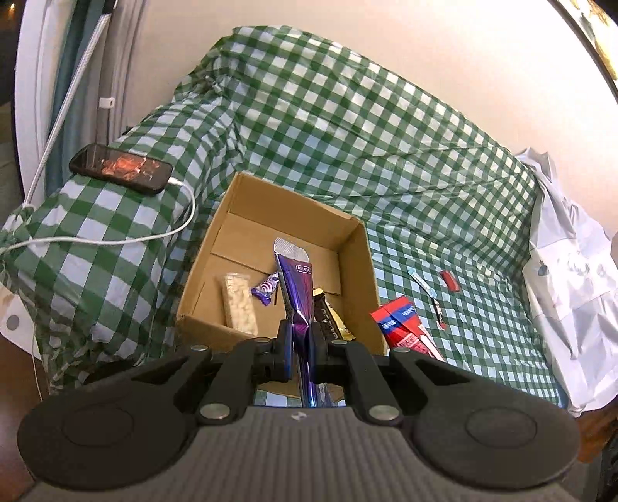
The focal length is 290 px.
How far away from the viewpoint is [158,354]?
368 millimetres

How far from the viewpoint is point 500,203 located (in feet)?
2.841

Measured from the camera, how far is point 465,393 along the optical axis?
6.1 centimetres

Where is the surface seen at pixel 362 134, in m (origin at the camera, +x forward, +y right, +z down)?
(0.753, 0.175, -0.352)

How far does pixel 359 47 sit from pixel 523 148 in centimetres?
79.9

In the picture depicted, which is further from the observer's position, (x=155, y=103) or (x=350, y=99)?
(x=155, y=103)

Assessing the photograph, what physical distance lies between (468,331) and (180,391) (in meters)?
0.824

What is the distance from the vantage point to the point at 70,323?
240 millimetres

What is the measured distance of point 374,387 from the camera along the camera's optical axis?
0.069 metres

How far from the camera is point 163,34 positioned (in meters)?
0.683

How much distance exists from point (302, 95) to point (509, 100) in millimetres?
821

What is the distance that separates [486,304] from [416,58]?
2.844 ft

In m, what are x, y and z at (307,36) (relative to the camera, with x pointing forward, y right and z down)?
(0.629, 0.019, -0.620)

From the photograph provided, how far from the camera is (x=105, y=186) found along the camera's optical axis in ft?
1.053

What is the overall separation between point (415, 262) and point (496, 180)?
17.98 inches

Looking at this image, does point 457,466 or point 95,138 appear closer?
point 457,466

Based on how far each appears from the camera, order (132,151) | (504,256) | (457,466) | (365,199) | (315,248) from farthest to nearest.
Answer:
(504,256) > (365,199) > (315,248) > (132,151) > (457,466)

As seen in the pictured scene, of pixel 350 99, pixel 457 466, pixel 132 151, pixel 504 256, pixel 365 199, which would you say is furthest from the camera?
pixel 504 256

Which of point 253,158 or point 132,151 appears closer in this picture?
point 132,151

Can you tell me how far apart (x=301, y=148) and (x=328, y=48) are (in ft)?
1.020

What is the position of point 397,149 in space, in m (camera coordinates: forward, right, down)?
(0.773, 0.286, -0.320)

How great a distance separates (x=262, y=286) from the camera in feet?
1.599

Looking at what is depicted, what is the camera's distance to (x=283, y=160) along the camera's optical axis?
78.2cm
